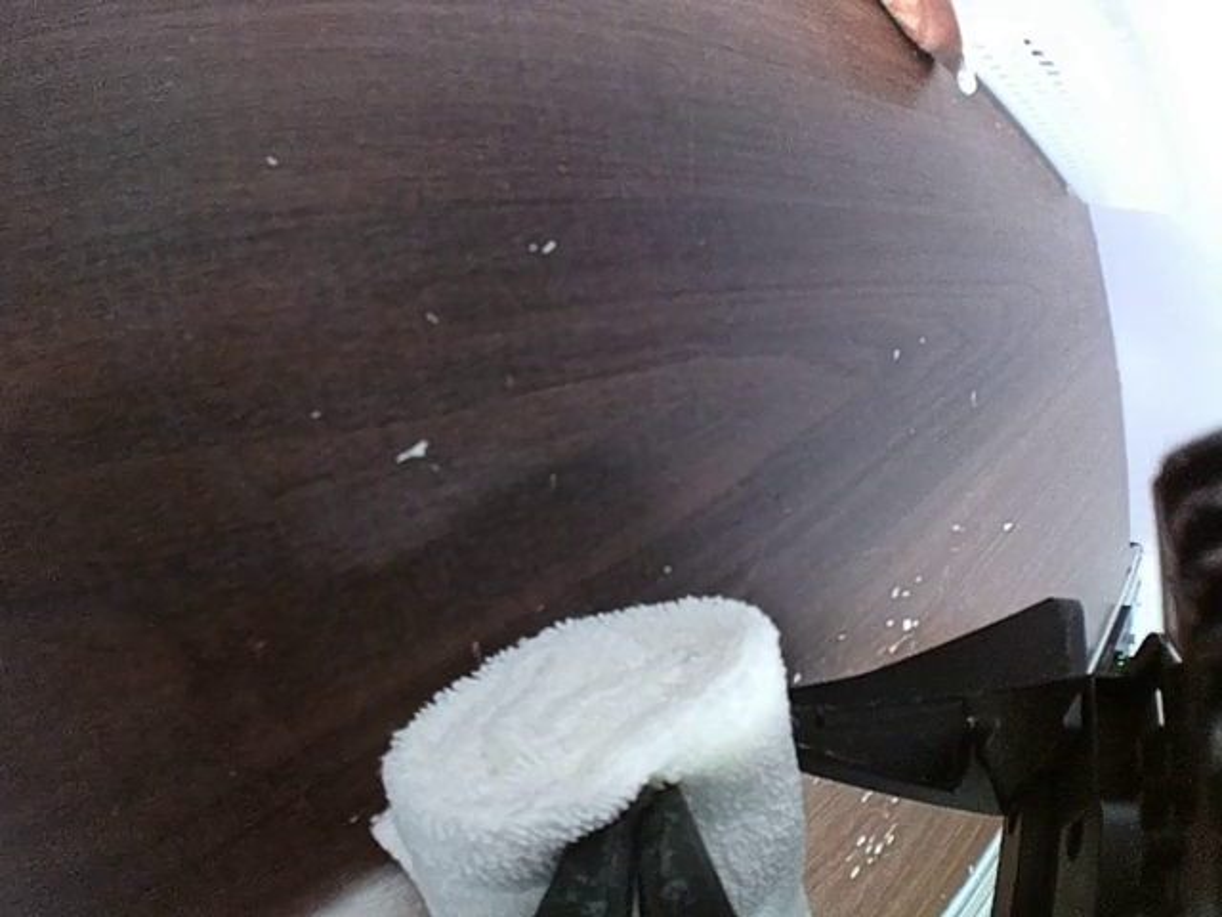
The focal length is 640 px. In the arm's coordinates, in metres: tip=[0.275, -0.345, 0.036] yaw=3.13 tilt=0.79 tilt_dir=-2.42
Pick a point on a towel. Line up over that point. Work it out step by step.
Towel: pixel (527, 755)
Spot straight below the gripper: (541, 756)
Offset right in the image ~ -0.017 m
Offset up in the image ~ 0.012 m
Image right, in the arm's axes = (cos(yaw), sin(yaw)) = (cos(3.13), sin(3.13)) = (-1.000, 0.012)
Image up, in the arm's axes = (-sin(yaw), cos(yaw)) = (-0.012, -1.000)
Move = offset right * image right + offset up * image up = -0.017 * (-1.000, 0.012) + 0.012 * (-0.012, -1.000) = (0.017, -0.012) m
New position = tip + move = (0.275, -0.345) + (0.017, -0.012) = (0.292, -0.357) m
Distance to move = sqrt(0.017**2 + (-0.012)**2) = 0.021 m
Lined up before the move (within 0.02 m)? 0.021 >= 0.02, so no
